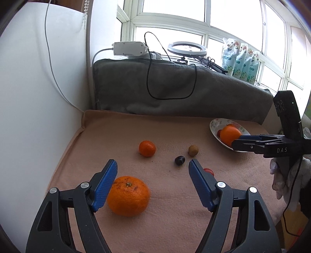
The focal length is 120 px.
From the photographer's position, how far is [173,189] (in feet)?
0.72

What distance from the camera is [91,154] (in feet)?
0.89

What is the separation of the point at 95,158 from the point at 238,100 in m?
0.54

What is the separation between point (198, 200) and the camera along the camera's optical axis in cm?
19.5

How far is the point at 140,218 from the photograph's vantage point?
6.48 inches

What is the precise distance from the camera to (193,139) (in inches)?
13.66

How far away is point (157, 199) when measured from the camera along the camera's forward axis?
199 mm

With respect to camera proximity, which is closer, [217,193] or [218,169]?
[217,193]

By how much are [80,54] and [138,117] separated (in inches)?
11.62

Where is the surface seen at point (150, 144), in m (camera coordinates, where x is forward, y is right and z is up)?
(0.283, -0.006, -0.036)

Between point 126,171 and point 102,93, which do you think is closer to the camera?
point 126,171

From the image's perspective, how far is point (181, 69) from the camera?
0.33 metres

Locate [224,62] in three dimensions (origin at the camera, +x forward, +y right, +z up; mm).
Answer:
(483, 380, 359)

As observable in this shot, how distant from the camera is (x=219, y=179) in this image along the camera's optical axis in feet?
0.77

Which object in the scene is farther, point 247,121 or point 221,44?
point 221,44

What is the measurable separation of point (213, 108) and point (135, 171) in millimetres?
342

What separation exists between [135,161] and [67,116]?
8.64 inches
